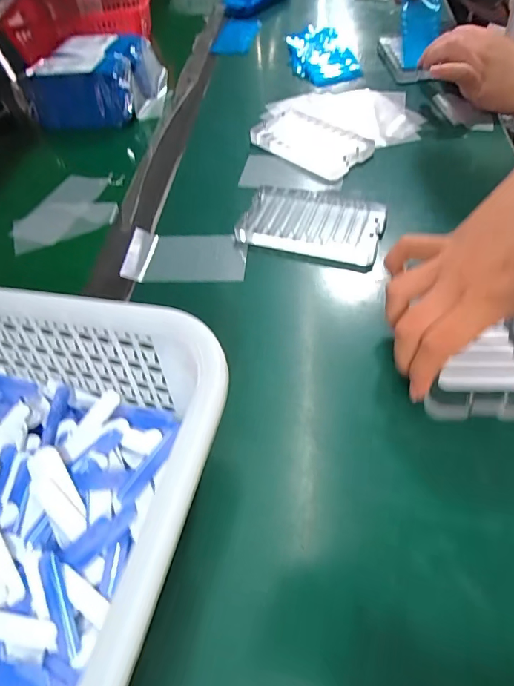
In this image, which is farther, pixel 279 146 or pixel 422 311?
pixel 279 146

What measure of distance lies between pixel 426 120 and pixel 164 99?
1.135ft

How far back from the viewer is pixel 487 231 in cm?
22.4

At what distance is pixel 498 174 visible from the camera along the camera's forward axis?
1.344ft

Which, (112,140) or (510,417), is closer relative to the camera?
(510,417)

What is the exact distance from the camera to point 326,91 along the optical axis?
20.07 inches

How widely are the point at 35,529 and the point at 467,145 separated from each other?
0.493 metres

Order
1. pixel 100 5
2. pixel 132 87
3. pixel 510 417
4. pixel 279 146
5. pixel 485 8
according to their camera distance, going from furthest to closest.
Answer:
1. pixel 100 5
2. pixel 485 8
3. pixel 132 87
4. pixel 279 146
5. pixel 510 417

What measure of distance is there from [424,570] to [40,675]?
0.190m

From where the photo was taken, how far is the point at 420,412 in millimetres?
265

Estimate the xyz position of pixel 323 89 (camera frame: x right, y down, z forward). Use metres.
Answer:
(0.082, -0.314, 0.511)

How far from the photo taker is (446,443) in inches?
9.91

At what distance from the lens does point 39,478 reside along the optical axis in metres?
0.229

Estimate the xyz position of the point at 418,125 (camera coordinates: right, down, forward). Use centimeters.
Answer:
(17.9, -24.0, 45.2)

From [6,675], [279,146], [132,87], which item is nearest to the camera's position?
[6,675]

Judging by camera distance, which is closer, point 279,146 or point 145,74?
point 279,146

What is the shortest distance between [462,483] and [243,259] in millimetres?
234

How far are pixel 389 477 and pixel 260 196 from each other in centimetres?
27.0

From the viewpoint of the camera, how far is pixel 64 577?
212 millimetres

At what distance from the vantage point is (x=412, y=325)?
241 millimetres

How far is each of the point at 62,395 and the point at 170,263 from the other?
0.150 metres

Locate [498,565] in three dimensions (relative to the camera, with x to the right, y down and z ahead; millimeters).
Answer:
(126, 115, 213)

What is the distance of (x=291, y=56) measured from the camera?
0.571 meters
